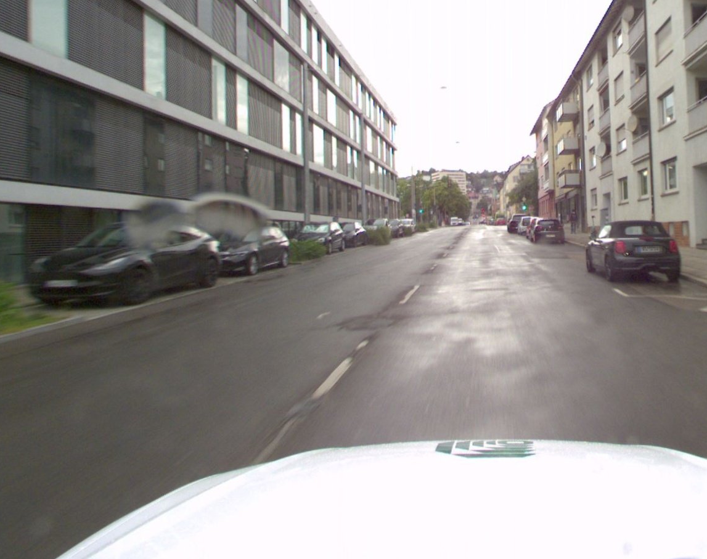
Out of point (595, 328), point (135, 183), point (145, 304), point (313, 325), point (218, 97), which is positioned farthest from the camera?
point (218, 97)

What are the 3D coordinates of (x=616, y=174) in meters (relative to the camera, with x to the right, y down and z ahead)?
(14.71, -5.66, 30.81)

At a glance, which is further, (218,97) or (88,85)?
(218,97)

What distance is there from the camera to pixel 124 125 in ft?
71.3

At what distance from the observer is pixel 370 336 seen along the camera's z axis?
25.7 ft

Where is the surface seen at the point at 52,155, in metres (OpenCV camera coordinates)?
(-8.11, -3.54, 18.55)

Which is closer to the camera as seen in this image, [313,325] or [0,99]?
[313,325]

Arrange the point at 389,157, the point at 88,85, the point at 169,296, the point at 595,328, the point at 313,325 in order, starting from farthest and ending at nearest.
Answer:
the point at 389,157
the point at 88,85
the point at 169,296
the point at 313,325
the point at 595,328

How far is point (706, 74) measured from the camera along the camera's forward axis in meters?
19.2

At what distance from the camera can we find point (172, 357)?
7.41m

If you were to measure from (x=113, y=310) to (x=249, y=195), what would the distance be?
20865mm

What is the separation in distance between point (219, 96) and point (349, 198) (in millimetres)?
26461

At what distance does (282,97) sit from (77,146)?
1840 cm

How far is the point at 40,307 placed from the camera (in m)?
11.1

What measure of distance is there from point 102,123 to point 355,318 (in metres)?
14.7

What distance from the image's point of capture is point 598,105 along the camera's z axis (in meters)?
34.6

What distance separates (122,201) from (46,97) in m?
3.94

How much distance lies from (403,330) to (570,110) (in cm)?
3888

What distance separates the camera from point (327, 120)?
47330 millimetres

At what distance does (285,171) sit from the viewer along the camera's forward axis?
123ft

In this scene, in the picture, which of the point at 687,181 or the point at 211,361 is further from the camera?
the point at 687,181

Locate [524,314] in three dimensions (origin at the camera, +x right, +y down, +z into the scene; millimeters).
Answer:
(2658, 537, 8968)

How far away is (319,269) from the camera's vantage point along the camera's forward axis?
19546 millimetres
